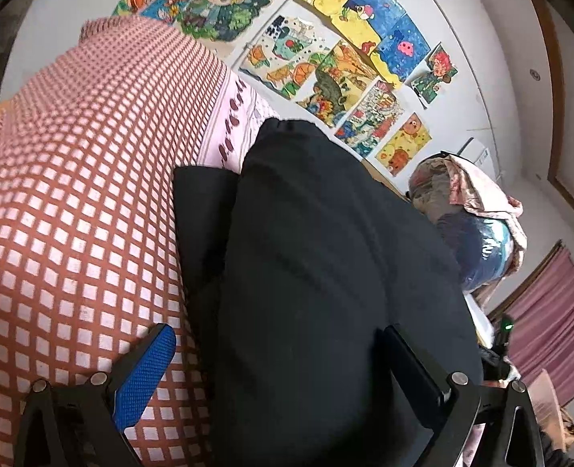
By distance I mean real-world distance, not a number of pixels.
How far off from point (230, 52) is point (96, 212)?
0.883 metres

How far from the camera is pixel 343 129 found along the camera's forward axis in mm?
1063

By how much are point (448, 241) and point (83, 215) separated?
845 millimetres

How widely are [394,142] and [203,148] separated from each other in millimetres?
1244

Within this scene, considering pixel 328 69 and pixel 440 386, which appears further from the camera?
pixel 328 69

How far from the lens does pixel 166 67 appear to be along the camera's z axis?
0.618ft

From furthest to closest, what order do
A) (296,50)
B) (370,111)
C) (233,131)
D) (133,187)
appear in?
(370,111)
(296,50)
(233,131)
(133,187)

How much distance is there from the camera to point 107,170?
101mm

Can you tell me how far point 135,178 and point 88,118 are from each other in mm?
53

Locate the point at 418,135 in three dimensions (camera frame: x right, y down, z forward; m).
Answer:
(0.750, -0.573, 1.199)

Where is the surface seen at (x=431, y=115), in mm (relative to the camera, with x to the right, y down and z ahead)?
(818, -682, 1118)

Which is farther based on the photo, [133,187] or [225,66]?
[225,66]

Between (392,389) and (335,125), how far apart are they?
1120mm

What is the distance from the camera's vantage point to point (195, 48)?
24.9cm

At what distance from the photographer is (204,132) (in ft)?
0.771

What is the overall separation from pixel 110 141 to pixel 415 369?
0.184 meters

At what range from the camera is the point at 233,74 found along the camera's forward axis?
0.323 meters

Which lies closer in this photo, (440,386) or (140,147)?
(440,386)

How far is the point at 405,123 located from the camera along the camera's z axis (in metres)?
1.122

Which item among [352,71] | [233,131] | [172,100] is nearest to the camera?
[172,100]

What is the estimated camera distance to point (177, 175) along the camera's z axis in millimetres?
168

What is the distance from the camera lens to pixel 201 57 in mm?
255

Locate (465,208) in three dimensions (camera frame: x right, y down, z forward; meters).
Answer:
(0.562, -0.092, 0.635)
